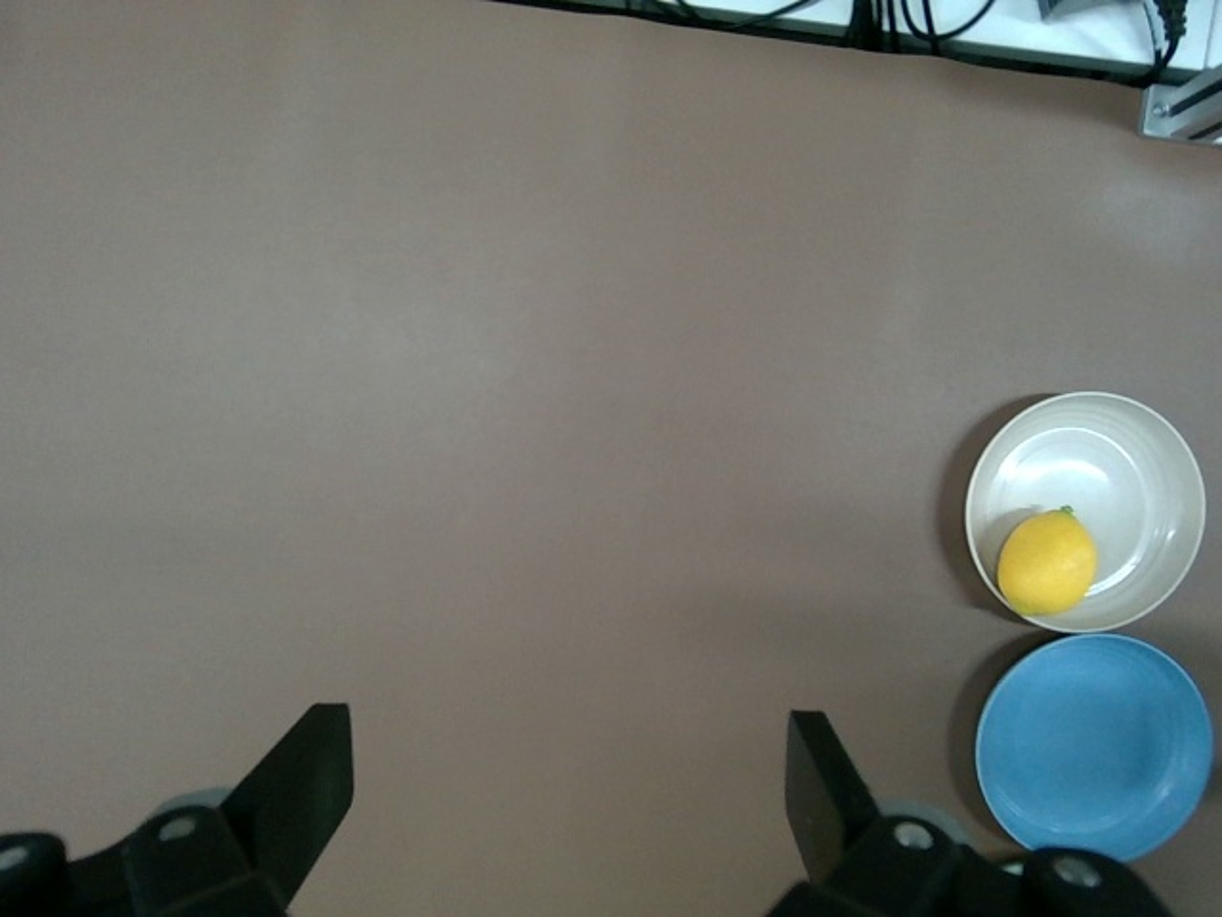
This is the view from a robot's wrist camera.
Q: The lemon — how wide is it in reality?
A: About 7.7 centimetres across.
Q: Can you tell how far the lemon is from the camera?
A: Looks like 56.6 centimetres.
